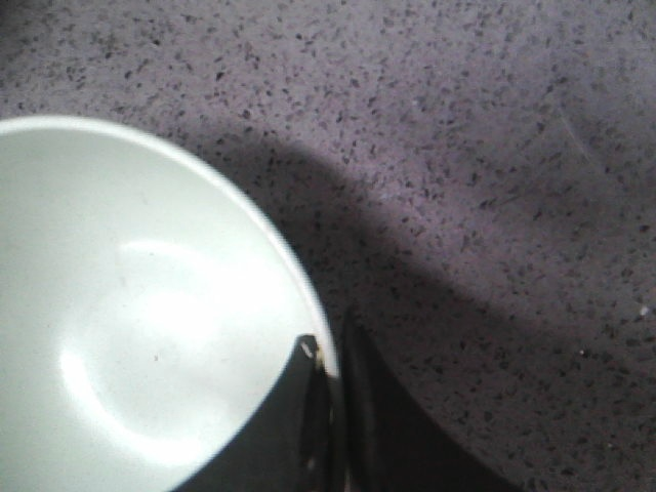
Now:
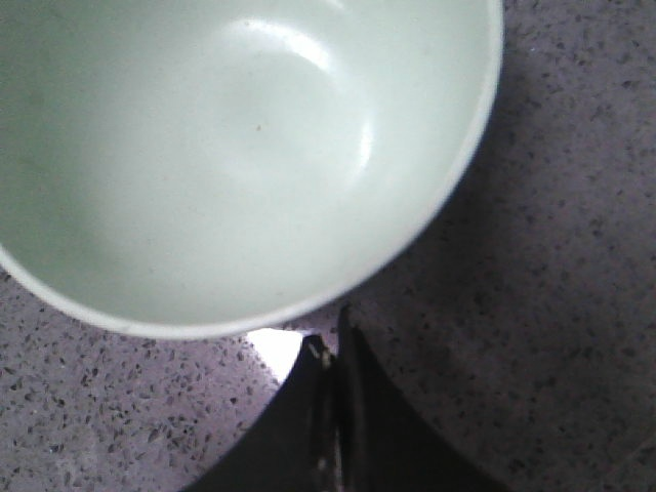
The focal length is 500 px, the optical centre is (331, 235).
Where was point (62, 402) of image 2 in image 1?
out of view
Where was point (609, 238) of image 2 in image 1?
[515, 366]
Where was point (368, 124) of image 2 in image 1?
[255, 329]
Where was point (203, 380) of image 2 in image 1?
out of view
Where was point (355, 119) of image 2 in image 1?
[241, 325]
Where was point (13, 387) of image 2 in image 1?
out of view
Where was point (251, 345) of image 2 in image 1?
out of view
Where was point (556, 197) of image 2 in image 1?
[453, 340]
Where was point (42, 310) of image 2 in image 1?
out of view
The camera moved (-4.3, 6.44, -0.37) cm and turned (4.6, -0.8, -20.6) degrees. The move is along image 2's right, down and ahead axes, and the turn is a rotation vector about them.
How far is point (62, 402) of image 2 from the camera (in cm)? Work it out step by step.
Match in image 1: out of view, so can't triangulate
Estimated depth ≈ 16.0 cm
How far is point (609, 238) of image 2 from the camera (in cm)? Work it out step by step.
Match in image 1: (515, 366)
Lens distortion: small
With the camera's turn undone = (515, 366) rotated by (-4.6, 0.8, 20.6) degrees = (461, 470)
Disparity in y = 470 - 238 = 232 px
Pixels from centre = 470 - 235 = 235 px
Depth = (focal length × move down - pixels from centre × move ahead) / disparity = (500 × 6.44 - 235 × (-0.37)) / 232 = (3220 - (-86.95)) / 232 = 3306.95 / 232 = 14.3 cm
